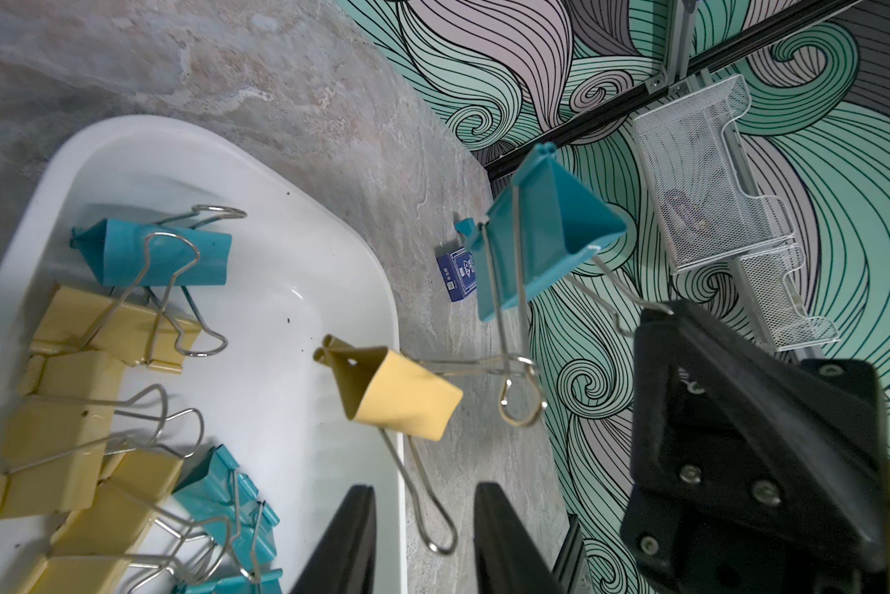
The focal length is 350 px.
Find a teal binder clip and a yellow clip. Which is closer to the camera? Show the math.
Teal binder clip: at (216, 492), depth ≈ 15.0 cm
Yellow clip: at (391, 393), depth ≈ 9.3 cm
Comparison: 9.3 < 15.0
Closer to the camera: yellow clip
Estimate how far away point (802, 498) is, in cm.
10.6
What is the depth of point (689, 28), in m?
0.55
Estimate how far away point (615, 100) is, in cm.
69.3
